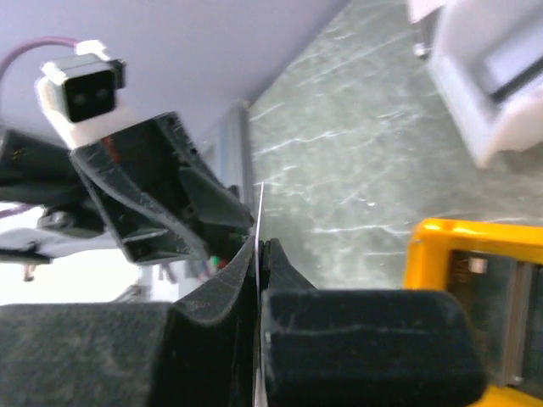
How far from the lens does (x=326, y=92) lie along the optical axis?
1.585 feet

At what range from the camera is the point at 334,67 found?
0.481 meters

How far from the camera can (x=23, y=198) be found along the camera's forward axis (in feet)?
0.933

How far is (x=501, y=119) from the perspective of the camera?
0.720 ft

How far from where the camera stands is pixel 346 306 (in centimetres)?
3.3

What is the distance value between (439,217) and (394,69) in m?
0.191

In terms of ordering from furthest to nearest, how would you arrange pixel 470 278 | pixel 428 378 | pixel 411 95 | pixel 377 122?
pixel 377 122, pixel 411 95, pixel 470 278, pixel 428 378

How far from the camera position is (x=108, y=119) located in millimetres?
269

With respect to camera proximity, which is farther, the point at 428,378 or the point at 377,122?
the point at 377,122

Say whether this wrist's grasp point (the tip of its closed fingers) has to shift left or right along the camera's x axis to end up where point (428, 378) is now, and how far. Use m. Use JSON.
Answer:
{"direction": "right", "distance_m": 0.016}

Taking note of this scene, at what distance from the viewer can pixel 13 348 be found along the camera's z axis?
0.031 meters

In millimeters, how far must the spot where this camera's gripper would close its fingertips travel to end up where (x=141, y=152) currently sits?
175

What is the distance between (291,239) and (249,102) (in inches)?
14.02

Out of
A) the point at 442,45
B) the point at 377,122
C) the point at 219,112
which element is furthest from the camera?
the point at 219,112

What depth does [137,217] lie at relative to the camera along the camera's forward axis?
0.873 feet

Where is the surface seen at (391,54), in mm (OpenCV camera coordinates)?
(137, -177, 400)

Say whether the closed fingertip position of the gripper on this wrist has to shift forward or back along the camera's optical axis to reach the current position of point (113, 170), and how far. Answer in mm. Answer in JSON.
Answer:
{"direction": "forward", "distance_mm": 97}

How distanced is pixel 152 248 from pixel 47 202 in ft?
0.381

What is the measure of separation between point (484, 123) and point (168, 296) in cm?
75.7

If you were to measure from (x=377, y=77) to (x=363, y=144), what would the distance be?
87 millimetres

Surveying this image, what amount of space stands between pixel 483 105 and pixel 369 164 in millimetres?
142

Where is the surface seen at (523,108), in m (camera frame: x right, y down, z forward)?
(0.152, -0.058, 0.204)

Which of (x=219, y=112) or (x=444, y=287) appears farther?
(x=219, y=112)

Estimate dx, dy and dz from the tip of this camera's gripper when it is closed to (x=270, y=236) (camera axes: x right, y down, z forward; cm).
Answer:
(-0.9, 3.8, 36.4)

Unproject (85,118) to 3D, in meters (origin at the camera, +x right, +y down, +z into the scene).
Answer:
(-0.148, -0.064, 0.255)

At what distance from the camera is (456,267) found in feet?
0.909

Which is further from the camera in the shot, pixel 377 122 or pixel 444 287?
pixel 377 122
